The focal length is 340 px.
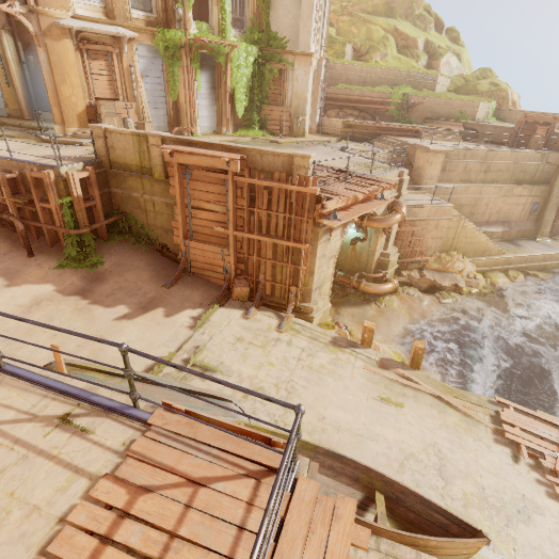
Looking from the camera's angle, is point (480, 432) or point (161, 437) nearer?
point (161, 437)

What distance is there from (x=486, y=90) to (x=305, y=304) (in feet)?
94.4

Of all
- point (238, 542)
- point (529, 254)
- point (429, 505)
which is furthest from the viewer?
point (529, 254)

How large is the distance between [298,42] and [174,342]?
61.6 ft

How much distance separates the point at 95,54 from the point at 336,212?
1338cm

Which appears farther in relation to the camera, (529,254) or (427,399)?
(529,254)

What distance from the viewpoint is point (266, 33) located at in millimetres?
19693

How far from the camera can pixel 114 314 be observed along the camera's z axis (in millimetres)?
11034

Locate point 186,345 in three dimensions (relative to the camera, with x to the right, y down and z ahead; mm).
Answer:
(-2758, 1974, 10305)

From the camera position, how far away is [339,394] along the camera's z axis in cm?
1002

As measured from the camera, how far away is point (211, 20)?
59.6 ft

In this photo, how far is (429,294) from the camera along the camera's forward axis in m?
19.0

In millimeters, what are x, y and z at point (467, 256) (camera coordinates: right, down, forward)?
(11630, -1394, 20491)

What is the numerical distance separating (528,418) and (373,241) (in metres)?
9.33

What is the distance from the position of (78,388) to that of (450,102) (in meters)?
30.0

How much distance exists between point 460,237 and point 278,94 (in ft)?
45.7

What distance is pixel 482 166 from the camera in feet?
68.9

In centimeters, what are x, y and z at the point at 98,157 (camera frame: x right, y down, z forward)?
(-661, -448, 1304)

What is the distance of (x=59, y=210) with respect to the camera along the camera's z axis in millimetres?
11937

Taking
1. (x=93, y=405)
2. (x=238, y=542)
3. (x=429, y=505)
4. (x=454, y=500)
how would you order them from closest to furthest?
(x=238, y=542) → (x=93, y=405) → (x=429, y=505) → (x=454, y=500)

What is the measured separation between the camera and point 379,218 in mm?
14967

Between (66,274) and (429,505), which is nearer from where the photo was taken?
(429,505)

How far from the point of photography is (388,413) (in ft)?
32.1
